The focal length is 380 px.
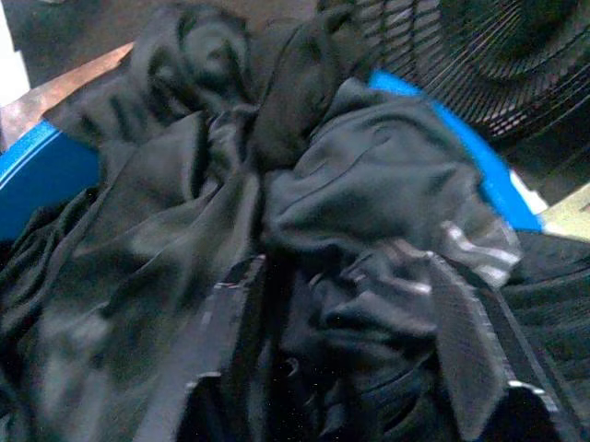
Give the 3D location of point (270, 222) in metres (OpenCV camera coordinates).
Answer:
(-0.012, 0.001, 0.148)

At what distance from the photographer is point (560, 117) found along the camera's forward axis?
37.9 cm

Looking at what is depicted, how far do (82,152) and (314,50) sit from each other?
148 millimetres

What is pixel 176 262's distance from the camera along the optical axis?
0.132 m

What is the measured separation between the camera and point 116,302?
131 millimetres

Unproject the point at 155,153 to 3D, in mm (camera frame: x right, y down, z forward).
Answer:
(-65, -30, 167)

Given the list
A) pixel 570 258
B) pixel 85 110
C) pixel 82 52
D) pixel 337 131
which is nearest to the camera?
pixel 570 258

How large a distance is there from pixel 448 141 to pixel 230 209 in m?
0.089

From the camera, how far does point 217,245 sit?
0.470 feet

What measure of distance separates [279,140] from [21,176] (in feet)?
0.509

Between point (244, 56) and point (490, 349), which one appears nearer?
point (490, 349)

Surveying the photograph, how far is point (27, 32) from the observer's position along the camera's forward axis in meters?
0.892

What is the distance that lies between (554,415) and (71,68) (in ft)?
3.420

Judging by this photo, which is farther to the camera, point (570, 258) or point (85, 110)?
point (85, 110)

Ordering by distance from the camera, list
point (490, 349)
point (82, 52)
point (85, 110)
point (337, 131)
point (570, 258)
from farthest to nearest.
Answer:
point (82, 52)
point (85, 110)
point (337, 131)
point (570, 258)
point (490, 349)

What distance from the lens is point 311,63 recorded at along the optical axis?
0.168m

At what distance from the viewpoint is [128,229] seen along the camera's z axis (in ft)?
0.495

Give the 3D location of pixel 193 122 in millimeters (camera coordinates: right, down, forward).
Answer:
(-50, -46, 173)

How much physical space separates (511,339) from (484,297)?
0.012m

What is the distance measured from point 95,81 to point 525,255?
220 millimetres

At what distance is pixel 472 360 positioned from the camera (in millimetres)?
77

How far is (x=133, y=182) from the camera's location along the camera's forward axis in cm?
16.3

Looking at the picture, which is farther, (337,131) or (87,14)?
(87,14)
